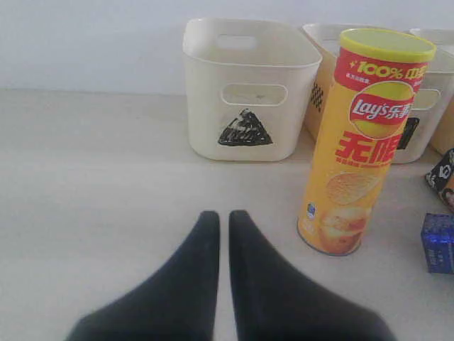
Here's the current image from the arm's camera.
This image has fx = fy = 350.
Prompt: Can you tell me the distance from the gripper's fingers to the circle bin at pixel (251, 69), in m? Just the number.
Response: 0.295

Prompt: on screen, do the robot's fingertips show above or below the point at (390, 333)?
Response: above

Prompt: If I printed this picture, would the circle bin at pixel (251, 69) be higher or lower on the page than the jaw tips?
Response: higher

